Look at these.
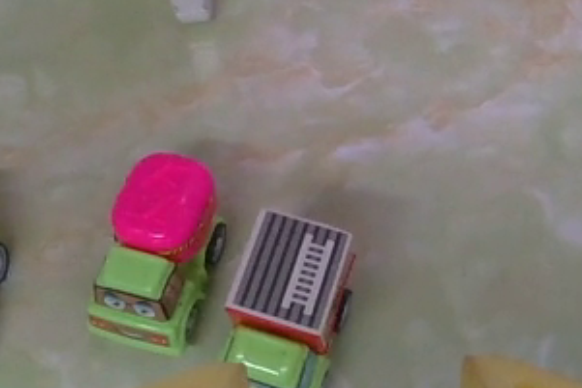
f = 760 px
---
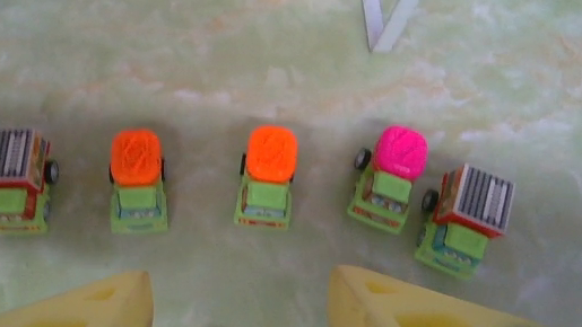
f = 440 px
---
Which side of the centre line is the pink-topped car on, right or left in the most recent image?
right

